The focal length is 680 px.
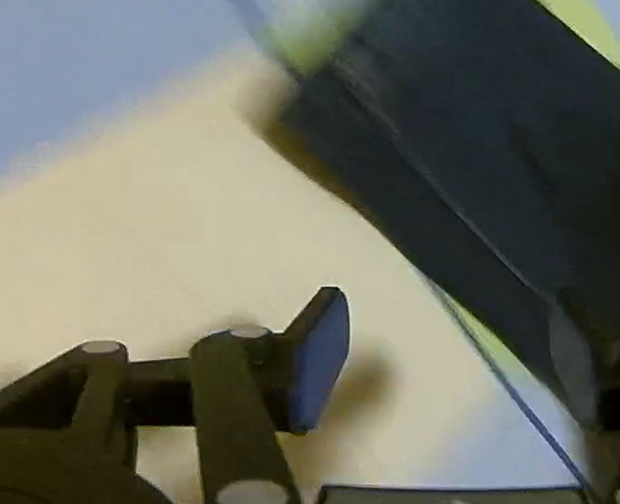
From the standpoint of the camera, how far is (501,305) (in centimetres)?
23.6

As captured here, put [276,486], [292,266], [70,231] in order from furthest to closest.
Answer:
[292,266] > [70,231] > [276,486]

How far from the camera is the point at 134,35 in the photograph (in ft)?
0.670

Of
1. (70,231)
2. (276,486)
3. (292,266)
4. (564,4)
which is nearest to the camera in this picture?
(276,486)

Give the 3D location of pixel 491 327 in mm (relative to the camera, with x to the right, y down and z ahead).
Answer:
(64, 28, 239)

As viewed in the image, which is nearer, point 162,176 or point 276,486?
point 276,486

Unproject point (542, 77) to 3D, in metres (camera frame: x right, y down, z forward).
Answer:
(0.091, -0.069, 0.255)

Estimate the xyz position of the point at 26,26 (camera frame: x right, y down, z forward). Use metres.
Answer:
(-0.089, -0.063, 0.188)

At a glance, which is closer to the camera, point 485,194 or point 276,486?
point 276,486

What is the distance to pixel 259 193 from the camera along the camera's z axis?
21.4cm

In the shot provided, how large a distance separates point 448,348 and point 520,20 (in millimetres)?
136

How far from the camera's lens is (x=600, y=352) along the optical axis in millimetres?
100

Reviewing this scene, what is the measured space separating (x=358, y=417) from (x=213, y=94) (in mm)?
111

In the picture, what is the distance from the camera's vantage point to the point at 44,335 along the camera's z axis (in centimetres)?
17.9

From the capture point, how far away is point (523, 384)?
24.1 cm

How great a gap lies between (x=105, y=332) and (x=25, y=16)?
3.76 inches

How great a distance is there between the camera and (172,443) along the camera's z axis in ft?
0.598

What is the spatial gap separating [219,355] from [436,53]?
0.175m

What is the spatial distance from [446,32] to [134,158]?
5.02 inches

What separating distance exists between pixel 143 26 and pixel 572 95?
6.55 inches

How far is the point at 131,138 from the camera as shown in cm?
19.9

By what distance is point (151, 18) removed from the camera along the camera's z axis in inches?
8.16
